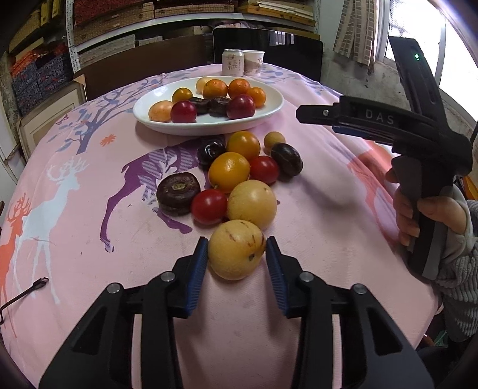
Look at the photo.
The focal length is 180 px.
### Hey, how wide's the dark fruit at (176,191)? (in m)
0.040 meters

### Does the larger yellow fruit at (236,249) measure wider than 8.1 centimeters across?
No

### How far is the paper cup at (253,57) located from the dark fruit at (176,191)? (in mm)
504 millimeters

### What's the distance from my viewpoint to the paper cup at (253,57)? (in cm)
42.9 centimeters

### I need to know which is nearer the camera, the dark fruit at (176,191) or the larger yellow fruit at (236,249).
The larger yellow fruit

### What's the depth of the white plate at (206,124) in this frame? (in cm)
19.3 centimeters

